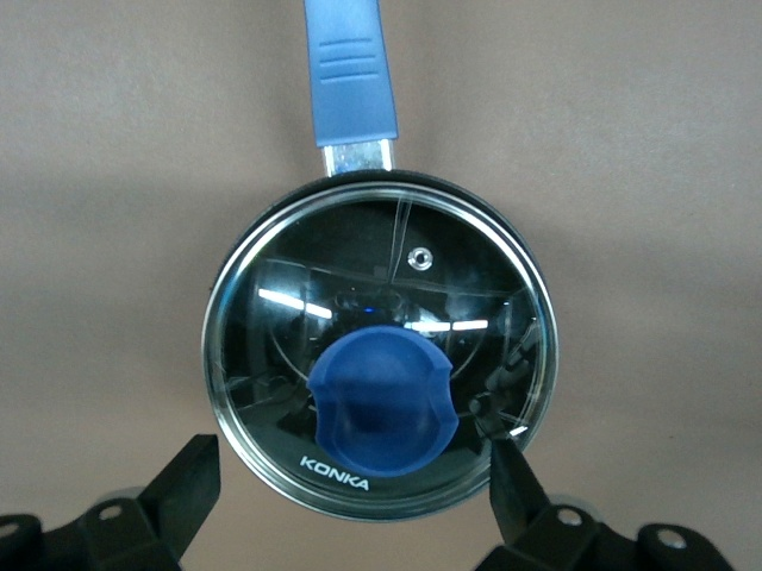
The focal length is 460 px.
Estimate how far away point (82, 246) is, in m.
0.288
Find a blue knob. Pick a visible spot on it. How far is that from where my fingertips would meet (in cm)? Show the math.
Where the fingertips would meet: pixel (355, 464), depth ≈ 16.4 cm
Blue knob: pixel (383, 399), depth ≈ 18.0 cm
Ahead = object depth − fingertip depth = 18.0 − 16.4 = 1.6 cm
Right of the fingertips ≈ 1.0 cm
Down from the fingertips ≈ -2.0 cm
Distance = √(ahead² + right² + down²) = √(1.6² + 1.0² + (-2.0)²) = 2.7 cm
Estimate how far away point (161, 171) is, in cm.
27.8
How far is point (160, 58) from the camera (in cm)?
26.3
